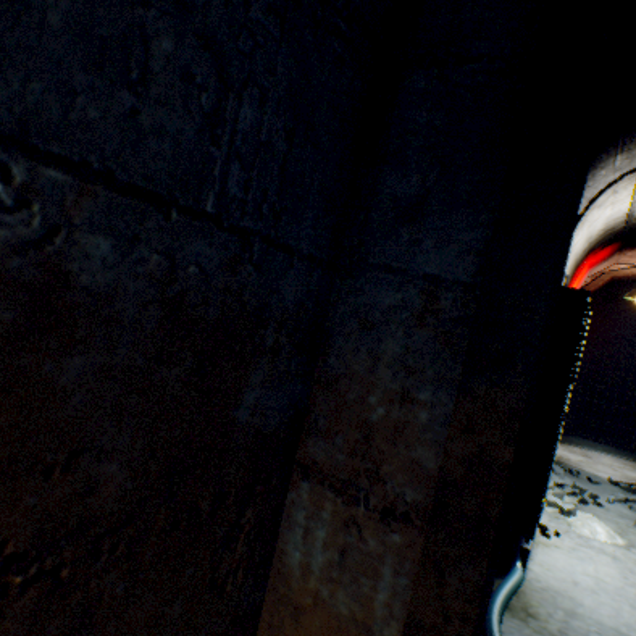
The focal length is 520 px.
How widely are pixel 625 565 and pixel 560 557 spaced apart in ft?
1.96

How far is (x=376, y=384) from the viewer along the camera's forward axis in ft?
2.55

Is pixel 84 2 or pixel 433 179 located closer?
pixel 84 2

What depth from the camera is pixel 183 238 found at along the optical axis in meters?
0.51

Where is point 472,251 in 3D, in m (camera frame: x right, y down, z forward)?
(0.21, -0.10, 0.73)

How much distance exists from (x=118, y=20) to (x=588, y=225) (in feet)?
16.2

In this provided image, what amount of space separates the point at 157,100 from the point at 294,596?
2.41 feet

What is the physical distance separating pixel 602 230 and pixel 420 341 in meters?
5.27

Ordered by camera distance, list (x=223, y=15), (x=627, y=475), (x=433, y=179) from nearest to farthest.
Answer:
(x=223, y=15) → (x=433, y=179) → (x=627, y=475)

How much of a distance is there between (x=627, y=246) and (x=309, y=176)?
703 cm

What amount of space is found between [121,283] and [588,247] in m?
5.96

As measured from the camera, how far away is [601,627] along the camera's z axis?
3195 mm

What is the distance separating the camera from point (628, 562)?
14.2 ft

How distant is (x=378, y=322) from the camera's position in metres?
0.78

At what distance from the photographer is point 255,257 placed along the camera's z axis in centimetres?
62

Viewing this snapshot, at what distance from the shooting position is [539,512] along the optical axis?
374cm

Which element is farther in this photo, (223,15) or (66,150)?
(223,15)

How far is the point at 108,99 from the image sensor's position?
1.31ft

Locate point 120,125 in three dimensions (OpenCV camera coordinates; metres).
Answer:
(-0.16, -0.16, 0.41)

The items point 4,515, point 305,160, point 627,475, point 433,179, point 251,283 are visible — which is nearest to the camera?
point 4,515

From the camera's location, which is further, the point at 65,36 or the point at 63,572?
the point at 63,572

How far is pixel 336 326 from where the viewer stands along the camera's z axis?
81 cm

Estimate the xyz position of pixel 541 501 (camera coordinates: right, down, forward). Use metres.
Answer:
(1.52, 1.25, 3.66)
